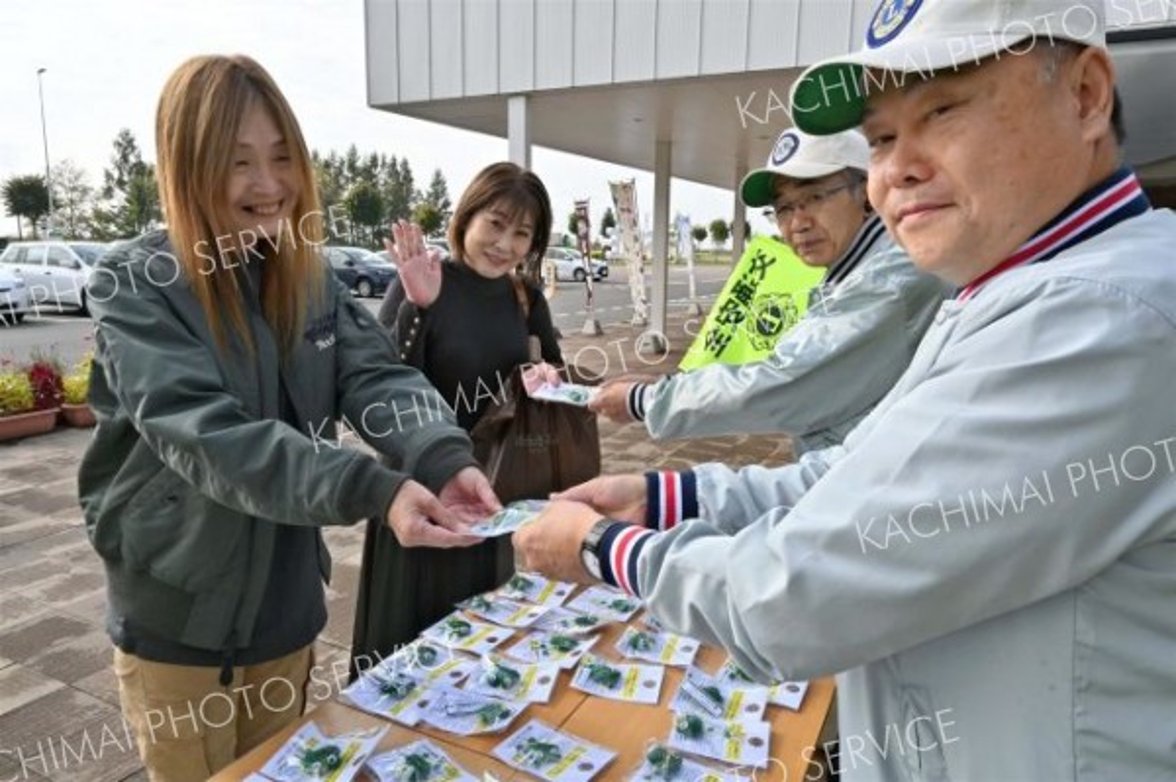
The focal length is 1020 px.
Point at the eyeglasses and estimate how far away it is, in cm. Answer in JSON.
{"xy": [804, 202], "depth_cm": 159.6}
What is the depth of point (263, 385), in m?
1.210
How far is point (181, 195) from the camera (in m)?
1.157
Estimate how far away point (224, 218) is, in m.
1.179
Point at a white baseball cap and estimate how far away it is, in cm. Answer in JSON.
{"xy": [804, 161], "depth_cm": 154.2}
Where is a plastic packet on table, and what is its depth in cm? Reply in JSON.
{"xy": [722, 739], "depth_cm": 121.1}
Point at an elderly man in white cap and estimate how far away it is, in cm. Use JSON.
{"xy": [830, 330], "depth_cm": 149.1}
